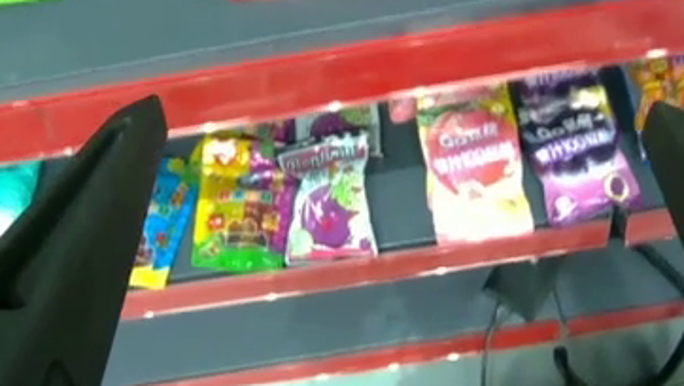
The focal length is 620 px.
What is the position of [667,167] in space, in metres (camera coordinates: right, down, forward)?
(0.060, -0.005, 0.113)

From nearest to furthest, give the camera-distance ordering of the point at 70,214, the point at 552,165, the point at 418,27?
the point at 70,214 < the point at 418,27 < the point at 552,165

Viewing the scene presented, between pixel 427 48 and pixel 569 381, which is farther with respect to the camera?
pixel 569 381

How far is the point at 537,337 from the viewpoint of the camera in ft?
3.527

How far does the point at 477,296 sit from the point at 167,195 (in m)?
0.555

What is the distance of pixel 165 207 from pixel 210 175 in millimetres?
68

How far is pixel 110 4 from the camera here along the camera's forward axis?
0.373 meters

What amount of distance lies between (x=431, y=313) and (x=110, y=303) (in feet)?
3.259

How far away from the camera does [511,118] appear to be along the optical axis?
720 mm

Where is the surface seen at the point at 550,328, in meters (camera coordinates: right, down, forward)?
(0.356, 0.231, 1.069)

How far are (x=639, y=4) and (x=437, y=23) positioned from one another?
113 mm

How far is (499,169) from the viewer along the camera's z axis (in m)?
0.718

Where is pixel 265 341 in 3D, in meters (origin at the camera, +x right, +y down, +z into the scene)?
(-0.130, 0.252, 1.082)

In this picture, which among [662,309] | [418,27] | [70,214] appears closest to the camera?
[70,214]

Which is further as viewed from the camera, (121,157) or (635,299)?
(635,299)

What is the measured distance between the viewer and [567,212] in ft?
2.294

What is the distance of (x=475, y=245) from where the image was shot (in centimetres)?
71.4

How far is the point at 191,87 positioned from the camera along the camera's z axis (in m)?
0.346

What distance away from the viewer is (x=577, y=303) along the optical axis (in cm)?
107.0

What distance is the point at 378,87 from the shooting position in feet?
1.175

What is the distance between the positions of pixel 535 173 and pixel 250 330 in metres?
0.591

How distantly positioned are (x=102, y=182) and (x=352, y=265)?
0.627m

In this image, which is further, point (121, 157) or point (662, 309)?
point (662, 309)
